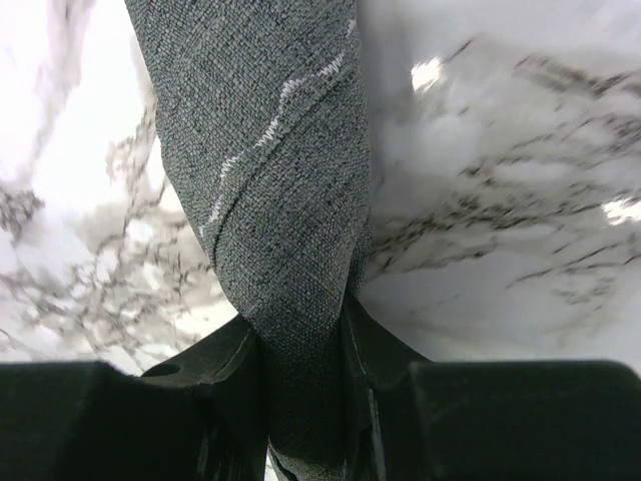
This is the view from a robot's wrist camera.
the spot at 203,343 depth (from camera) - 9.2 centimeters
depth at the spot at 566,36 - 9.3 centimeters
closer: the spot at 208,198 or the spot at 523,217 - The spot at 208,198
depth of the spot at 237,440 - 7.6 centimeters
